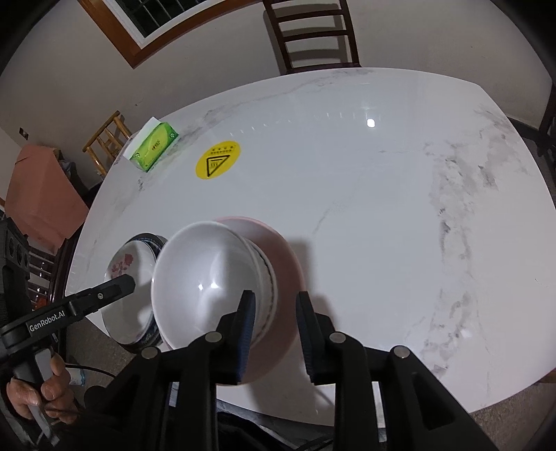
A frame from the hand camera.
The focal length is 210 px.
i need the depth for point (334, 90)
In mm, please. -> Roughly 364 mm from the viewpoint.
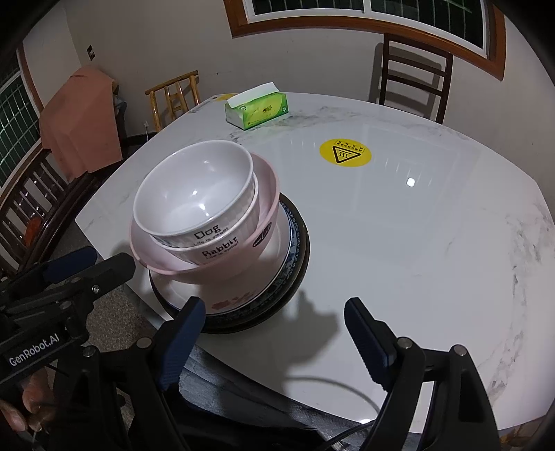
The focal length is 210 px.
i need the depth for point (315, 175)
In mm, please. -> Roughly 325 mm from the viewpoint.
